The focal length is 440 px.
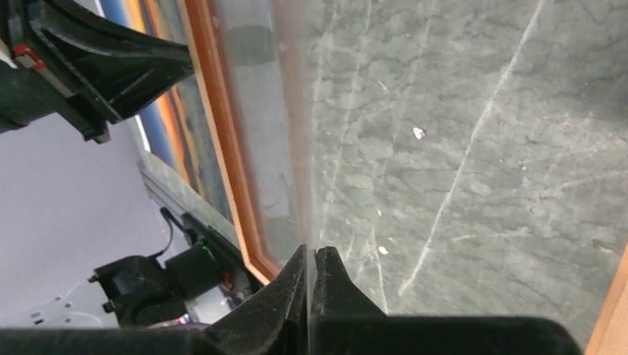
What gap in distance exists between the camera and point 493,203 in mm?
193

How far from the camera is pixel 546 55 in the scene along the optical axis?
0.150m

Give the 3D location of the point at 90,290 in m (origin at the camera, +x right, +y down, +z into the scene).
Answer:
(-0.253, 0.128, 0.505)

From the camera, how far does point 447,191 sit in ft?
0.700

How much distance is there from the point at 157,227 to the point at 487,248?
75.9cm

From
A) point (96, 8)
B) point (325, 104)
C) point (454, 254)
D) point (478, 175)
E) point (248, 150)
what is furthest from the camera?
point (96, 8)

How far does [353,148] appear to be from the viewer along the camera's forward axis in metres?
0.262

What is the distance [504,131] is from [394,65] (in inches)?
2.44

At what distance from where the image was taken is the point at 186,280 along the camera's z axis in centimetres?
55.7

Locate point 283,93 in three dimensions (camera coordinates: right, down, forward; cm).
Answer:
(-2.0, -5.6, 29.9)

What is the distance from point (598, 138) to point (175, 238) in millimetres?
691

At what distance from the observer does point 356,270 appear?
0.317m

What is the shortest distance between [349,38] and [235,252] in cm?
37.8

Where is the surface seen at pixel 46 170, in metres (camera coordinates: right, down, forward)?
(-0.420, -0.010, 0.712)

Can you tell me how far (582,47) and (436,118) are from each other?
0.071 metres

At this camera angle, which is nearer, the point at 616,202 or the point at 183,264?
the point at 616,202

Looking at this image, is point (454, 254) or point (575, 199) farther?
point (454, 254)

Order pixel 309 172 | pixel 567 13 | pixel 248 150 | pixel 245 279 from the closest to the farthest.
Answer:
pixel 567 13 → pixel 309 172 → pixel 248 150 → pixel 245 279

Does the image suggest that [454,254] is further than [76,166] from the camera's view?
No

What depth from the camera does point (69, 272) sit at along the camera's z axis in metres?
0.780

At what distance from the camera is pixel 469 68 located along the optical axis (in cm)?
17.7

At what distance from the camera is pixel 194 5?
0.336 metres

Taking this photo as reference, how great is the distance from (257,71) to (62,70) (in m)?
0.124
